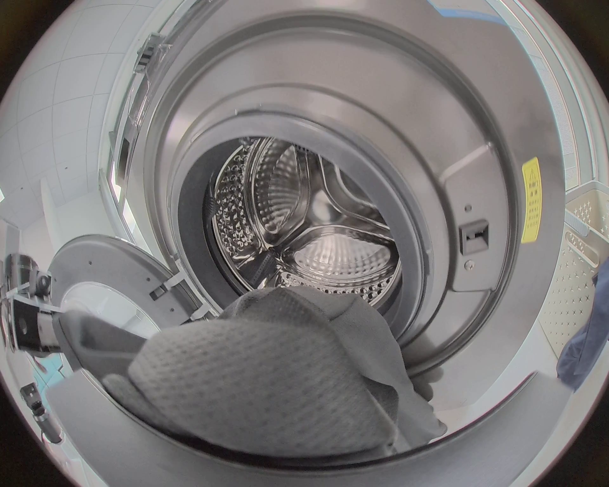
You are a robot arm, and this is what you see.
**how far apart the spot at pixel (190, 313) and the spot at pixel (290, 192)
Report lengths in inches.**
14.3

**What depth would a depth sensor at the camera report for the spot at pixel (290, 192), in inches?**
17.1

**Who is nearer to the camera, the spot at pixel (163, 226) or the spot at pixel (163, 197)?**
spot at pixel (163, 197)

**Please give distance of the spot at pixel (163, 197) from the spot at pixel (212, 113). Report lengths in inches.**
6.1

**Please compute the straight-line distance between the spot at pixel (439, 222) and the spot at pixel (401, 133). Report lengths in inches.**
2.4

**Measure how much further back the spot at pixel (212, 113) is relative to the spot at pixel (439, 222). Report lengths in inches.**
0.9

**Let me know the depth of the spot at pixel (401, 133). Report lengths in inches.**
3.0

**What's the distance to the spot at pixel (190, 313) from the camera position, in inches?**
9.9

